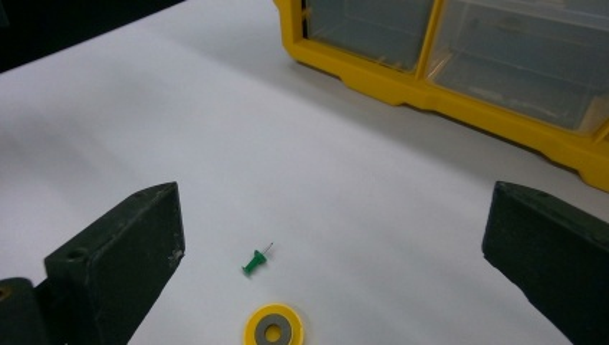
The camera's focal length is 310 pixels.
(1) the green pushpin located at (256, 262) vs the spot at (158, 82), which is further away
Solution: spot at (158, 82)
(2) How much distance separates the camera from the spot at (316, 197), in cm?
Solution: 20.8
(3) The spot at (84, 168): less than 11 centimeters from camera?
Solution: no
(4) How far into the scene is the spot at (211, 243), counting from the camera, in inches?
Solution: 7.5
